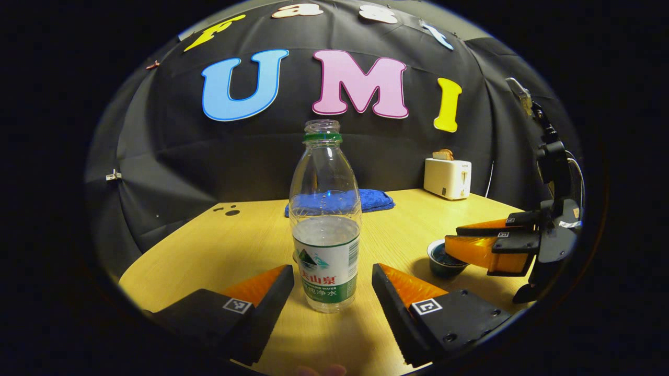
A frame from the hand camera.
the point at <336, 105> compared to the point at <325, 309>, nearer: point at <325, 309>
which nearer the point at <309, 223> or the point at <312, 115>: point at <309, 223>
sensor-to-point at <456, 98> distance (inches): 21
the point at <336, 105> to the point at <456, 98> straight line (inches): 23
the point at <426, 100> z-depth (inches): 21
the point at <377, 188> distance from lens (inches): 26
